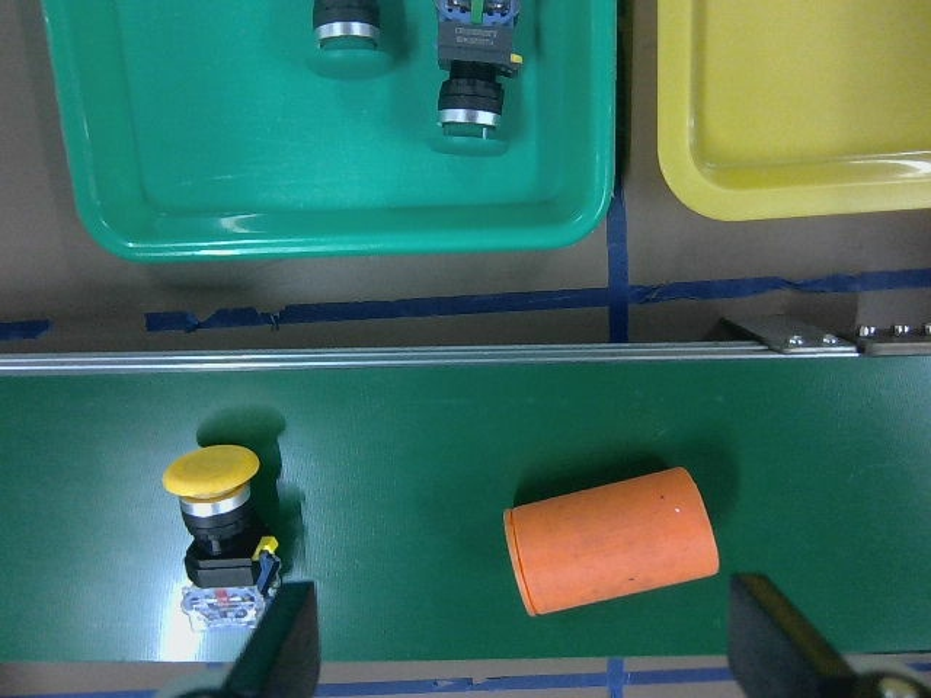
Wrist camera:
**If both were moved onto an empty tray, which would take up more of its surface, the plain orange cylinder at x=600, y=544 or the yellow-capped button at x=205, y=473?**
The plain orange cylinder

**To have a horizontal scan of the image reach the yellow-capped button at x=205, y=473 only after the plain orange cylinder at x=600, y=544, should it begin at the right or left edge?**
Right

**On which side should I place a label so it stays clear of the yellow-capped button at x=205, y=473, right or left?**
Right

**Which item needs a wide doorway for the arm to carry it through, the yellow-capped button at x=205, y=473 or the plain orange cylinder at x=600, y=544?**
The plain orange cylinder

